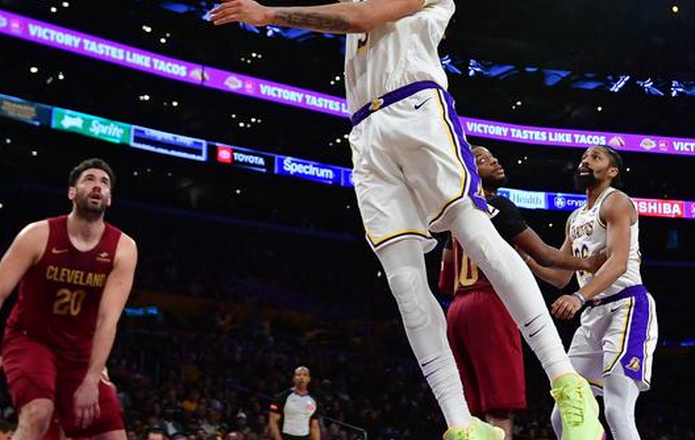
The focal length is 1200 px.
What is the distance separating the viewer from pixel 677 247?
39.1 metres

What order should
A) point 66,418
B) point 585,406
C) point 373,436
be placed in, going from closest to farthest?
point 585,406 < point 66,418 < point 373,436

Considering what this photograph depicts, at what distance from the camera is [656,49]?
37206mm

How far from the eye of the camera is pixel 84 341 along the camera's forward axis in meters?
5.83

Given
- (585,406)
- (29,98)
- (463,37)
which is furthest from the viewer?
(463,37)

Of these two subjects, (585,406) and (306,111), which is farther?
(306,111)

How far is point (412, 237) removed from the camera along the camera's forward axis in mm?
4525

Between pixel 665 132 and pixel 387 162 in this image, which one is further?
pixel 665 132

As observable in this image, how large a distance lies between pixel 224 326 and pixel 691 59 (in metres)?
18.5

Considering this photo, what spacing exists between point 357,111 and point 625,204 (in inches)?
81.7

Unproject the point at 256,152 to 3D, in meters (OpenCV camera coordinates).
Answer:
(-2.40, -1.82, 32.36)

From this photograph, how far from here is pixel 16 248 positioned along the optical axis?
5.66 metres

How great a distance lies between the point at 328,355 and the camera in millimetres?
28490

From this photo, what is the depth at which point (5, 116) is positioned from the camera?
2715 centimetres

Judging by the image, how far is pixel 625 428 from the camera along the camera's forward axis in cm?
633

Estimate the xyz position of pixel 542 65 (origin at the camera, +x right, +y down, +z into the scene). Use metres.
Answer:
(5.90, -4.67, 35.72)

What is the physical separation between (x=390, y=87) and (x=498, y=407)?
8.23 feet

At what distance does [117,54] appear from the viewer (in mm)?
28453

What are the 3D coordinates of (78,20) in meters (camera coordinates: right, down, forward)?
(-6.22, -4.66, 28.58)

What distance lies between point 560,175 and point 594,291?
31.9m

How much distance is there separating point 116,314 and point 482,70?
3058 centimetres

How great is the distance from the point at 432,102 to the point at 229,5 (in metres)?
0.87
